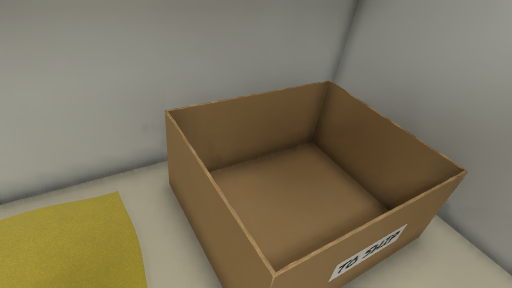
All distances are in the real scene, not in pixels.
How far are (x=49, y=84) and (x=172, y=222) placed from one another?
0.234 metres

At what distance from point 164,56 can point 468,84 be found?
1.421 feet

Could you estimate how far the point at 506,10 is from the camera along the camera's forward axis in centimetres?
38.1

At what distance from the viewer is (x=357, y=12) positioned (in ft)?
1.851

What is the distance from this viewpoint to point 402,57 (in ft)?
1.676

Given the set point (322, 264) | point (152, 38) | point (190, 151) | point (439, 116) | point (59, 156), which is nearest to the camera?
point (322, 264)

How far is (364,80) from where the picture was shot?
58.6cm

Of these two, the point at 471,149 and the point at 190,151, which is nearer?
the point at 190,151

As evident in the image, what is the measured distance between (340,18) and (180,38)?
304mm

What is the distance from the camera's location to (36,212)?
1.358 ft

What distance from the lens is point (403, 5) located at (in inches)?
19.25

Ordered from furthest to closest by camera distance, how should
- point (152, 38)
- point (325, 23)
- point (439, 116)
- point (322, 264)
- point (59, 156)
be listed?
point (325, 23), point (439, 116), point (59, 156), point (152, 38), point (322, 264)

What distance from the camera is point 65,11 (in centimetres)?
33.4

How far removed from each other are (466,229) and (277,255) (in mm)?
318

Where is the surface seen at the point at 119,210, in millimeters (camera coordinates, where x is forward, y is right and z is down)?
(434, -194, 95)

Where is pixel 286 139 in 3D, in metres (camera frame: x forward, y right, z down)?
(0.577, 0.058, -0.009)

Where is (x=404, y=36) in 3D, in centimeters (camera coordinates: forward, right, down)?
(49.9, 24.3, -17.6)

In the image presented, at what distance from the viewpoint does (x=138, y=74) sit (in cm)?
41.9

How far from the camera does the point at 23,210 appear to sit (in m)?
0.415

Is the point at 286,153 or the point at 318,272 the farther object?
the point at 286,153

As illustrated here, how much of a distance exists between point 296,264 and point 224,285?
0.475 feet

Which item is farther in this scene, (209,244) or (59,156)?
(59,156)

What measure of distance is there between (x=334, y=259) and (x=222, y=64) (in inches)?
12.87
